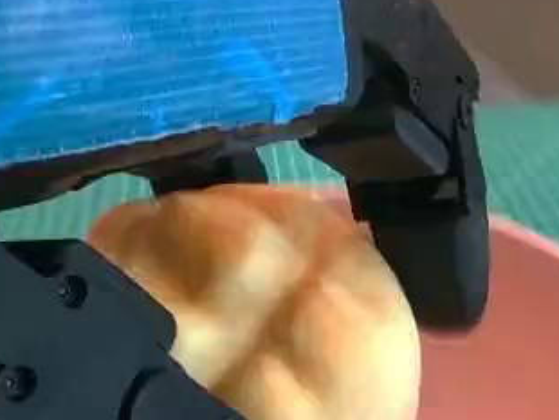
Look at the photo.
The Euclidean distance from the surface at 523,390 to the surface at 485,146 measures 227 mm.
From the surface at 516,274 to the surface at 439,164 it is 118 mm.
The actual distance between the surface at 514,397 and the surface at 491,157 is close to 215 mm.
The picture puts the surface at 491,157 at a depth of 418 mm.
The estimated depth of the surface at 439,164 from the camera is 122 mm.
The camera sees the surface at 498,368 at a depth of 235 mm.
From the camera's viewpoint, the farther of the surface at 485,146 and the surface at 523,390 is the surface at 485,146.
